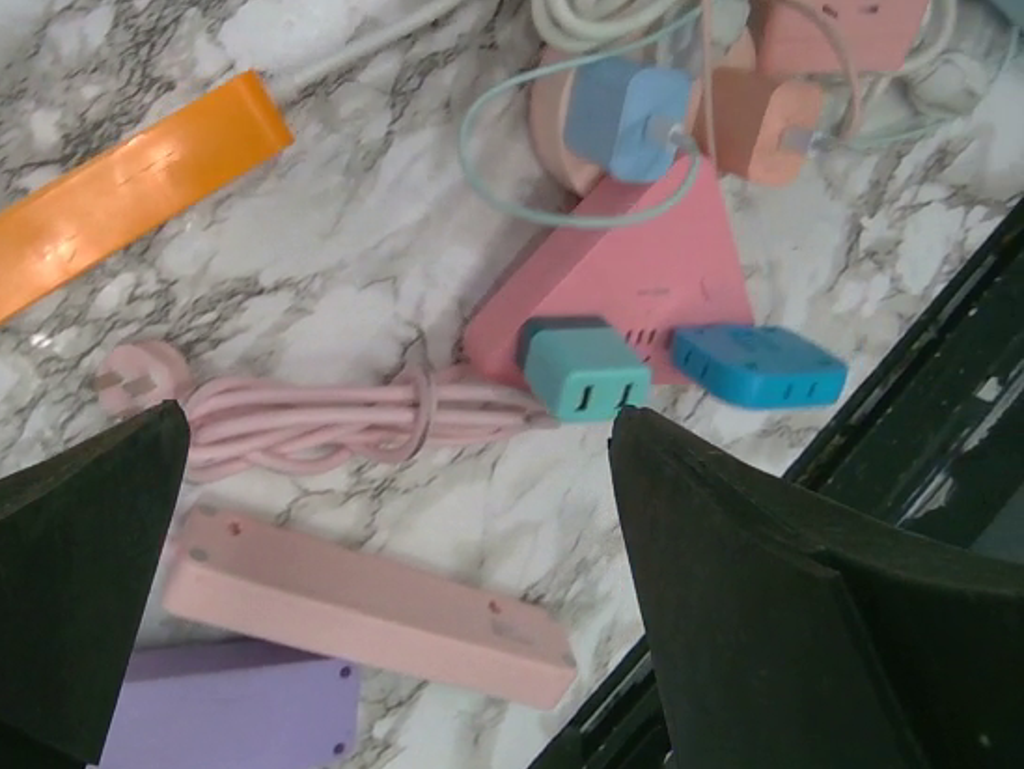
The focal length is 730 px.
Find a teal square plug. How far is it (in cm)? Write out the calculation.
Location: (582, 370)
Edges: (523, 370), (650, 370)
Span in the image = 650 - 523 = 127 px
Physical span ≈ 5.2 cm
Distance from the camera = focal length * physical span / span in the image = 730 * 5.2 / 127 = 29.9 cm
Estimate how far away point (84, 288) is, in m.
0.311
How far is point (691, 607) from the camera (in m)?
0.105
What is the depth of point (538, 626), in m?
0.368
